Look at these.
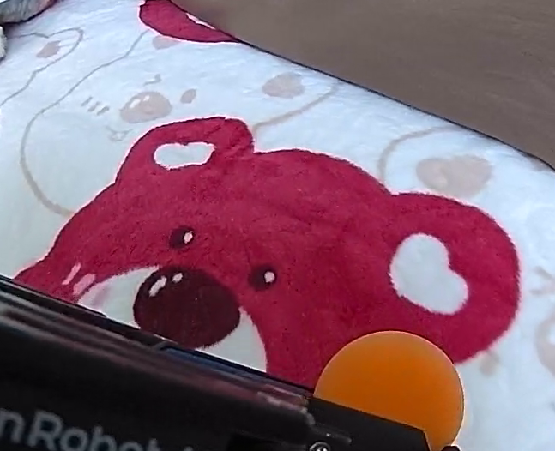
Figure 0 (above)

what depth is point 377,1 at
about 33.6 centimetres

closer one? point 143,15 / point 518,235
point 518,235

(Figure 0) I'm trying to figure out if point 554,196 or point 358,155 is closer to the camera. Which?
point 554,196

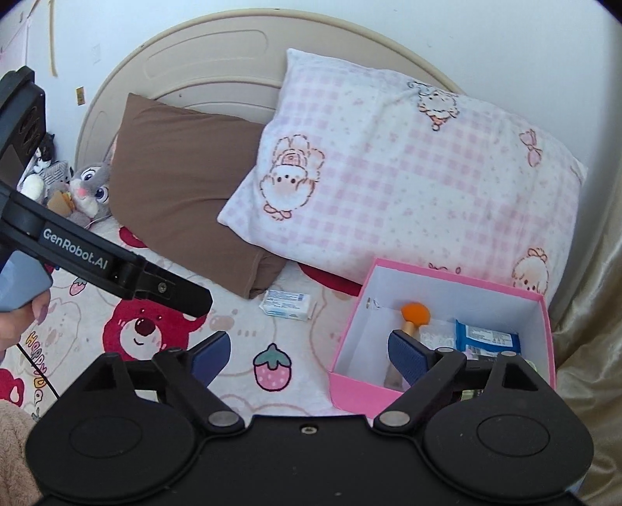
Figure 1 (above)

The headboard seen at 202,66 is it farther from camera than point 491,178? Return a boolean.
true

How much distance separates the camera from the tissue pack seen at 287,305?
about 48.8 centimetres

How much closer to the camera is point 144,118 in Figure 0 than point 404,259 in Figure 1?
6.5 centimetres

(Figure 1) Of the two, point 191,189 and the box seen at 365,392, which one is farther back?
point 191,189

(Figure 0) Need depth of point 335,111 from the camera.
about 34.9 centimetres

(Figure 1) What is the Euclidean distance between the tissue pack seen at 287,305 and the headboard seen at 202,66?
about 61.6 centimetres

